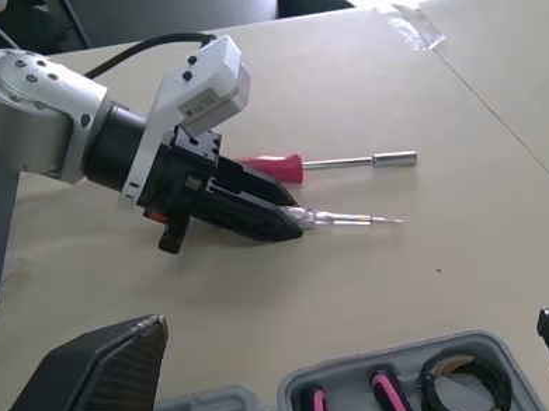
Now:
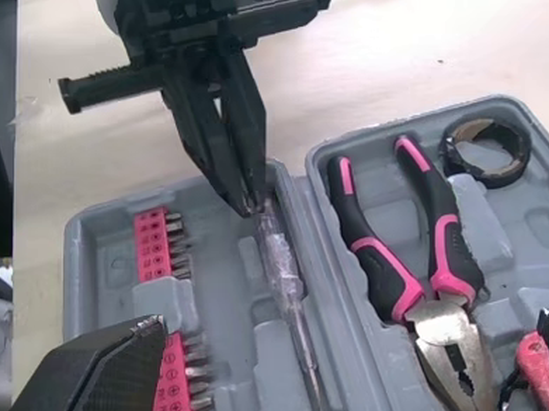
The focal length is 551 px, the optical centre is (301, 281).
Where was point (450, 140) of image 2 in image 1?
[428, 378]
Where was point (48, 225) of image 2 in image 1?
out of view
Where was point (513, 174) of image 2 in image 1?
out of view
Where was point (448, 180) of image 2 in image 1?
out of view
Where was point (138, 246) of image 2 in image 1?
out of view
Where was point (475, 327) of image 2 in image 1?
out of view
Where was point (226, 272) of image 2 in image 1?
out of view
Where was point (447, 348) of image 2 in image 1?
out of view
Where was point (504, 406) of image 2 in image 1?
out of view
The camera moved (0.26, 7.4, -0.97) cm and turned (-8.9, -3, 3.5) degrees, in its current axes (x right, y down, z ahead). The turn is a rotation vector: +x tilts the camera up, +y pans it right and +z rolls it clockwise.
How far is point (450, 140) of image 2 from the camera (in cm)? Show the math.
Same point in image 1: (428, 378)
Lens distortion: small
Without the rotation = (428, 378) rotated by (8.9, 3, -3.5) degrees = (460, 283)
Shift in y = 283 - 140 = 143 px
Pixels from centre = 283 - 281 = 2 px
Depth = (focal length · move down - pixels from centre · move ahead) / shift = (551 · 7.4 - 2 · (-0.97)) / 143 = (4077.4 - (-1.94)) / 143 = 4079.34 / 143 = 28.5 cm
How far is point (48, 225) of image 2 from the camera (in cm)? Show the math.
Same point in image 1: out of view, so can't triangulate
Estimated depth ≈ 31.1 cm
